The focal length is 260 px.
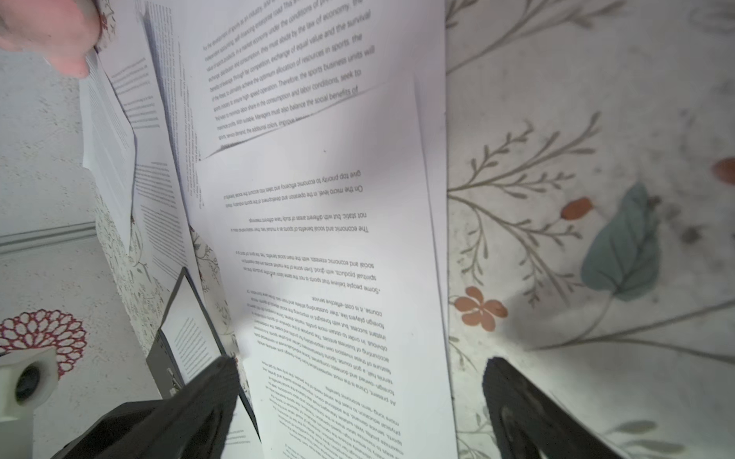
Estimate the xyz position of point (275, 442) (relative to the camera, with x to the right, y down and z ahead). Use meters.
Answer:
(-0.093, 0.203, 0.268)

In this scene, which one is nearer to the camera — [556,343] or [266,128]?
[556,343]

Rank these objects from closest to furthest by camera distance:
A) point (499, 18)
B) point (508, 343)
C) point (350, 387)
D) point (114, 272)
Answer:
point (499, 18) → point (508, 343) → point (350, 387) → point (114, 272)

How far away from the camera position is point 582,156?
8.0 cm

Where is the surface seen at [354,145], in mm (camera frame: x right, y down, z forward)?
(-6, -38, 126)

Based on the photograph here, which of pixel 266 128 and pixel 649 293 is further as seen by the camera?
pixel 266 128

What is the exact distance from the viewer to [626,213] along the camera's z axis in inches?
3.04

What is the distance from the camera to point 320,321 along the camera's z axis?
17.6 cm

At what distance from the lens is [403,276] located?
128mm

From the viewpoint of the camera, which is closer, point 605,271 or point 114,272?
point 605,271

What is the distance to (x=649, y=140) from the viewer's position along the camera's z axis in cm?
7.1

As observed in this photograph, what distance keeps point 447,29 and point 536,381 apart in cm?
12.7

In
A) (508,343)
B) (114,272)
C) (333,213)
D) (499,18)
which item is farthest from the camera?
(114,272)

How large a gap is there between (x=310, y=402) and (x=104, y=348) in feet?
2.574

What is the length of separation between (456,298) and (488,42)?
0.091 metres

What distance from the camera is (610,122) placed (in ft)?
0.244

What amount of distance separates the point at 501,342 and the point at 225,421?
0.105 meters

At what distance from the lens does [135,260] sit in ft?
1.539

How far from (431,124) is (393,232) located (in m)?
0.048

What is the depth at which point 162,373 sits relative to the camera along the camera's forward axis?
0.531 metres

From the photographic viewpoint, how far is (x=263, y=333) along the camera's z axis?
0.230 metres

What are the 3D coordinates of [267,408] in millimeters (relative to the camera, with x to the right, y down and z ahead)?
(-99, 166, 261)

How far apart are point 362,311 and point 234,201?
0.442ft
